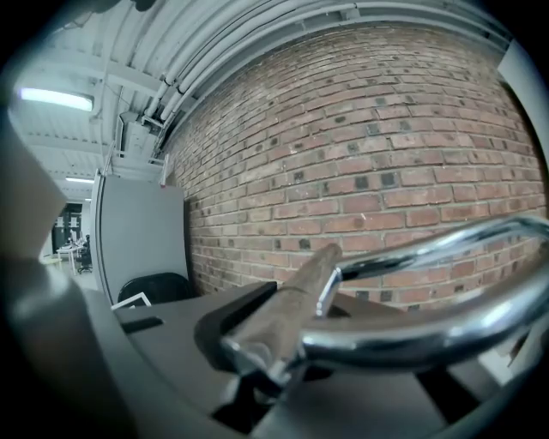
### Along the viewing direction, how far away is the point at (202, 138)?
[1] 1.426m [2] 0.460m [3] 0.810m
[3]

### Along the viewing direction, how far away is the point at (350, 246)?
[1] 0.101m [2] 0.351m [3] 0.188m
[2]

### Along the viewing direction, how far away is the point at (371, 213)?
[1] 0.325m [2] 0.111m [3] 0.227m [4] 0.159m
[1]

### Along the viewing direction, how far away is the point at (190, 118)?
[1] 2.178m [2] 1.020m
[2]

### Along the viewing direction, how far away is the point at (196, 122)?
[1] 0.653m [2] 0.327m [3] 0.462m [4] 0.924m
[4]

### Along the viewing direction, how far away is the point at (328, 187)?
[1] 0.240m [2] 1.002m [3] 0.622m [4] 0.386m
[4]

